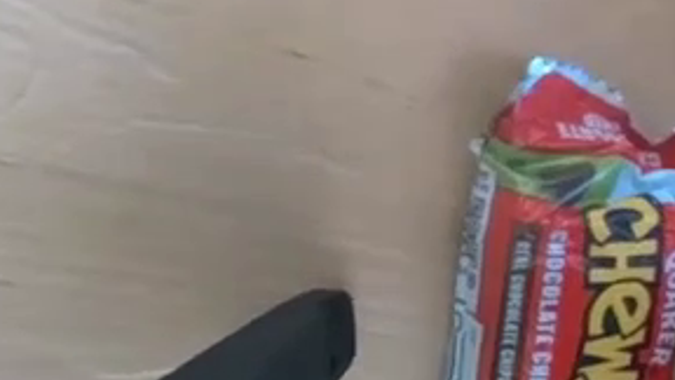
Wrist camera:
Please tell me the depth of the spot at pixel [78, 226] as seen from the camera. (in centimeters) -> 9.3 cm
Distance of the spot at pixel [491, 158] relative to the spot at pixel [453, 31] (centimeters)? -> 1.6 cm
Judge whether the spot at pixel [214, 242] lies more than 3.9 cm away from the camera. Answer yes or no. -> Yes
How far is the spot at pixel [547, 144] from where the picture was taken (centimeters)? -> 9.1 cm
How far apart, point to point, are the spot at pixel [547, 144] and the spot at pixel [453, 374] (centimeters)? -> 3.4 cm
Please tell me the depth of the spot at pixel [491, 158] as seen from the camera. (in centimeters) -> 9.3 cm
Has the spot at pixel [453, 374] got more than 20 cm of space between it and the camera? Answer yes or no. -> No
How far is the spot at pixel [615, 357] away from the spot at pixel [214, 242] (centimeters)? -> 5.3 cm
